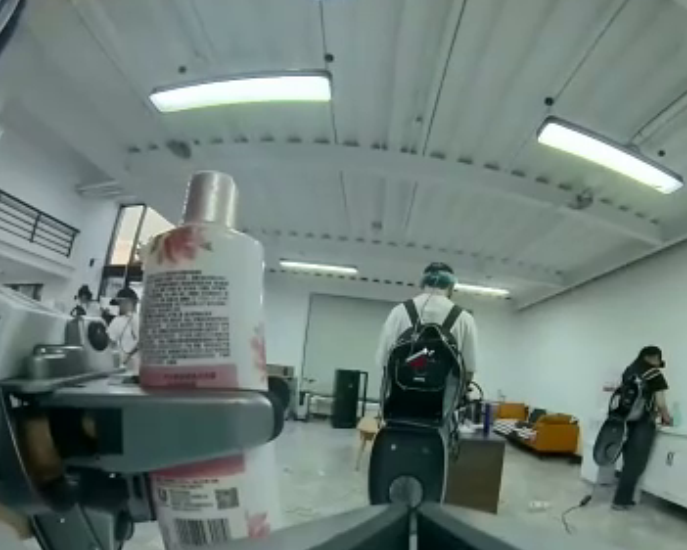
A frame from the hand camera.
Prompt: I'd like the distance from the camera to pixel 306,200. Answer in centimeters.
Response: That's 371.8 centimeters.

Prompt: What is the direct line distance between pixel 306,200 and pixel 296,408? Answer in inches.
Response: It's about 156.2 inches.

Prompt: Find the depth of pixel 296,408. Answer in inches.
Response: I'd estimate 218.7 inches.

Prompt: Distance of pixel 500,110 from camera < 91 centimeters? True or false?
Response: False.

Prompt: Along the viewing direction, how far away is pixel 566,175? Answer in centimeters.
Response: 224.8 centimeters, roughly.

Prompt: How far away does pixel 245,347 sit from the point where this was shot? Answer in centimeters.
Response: Approximately 15.0 centimeters.

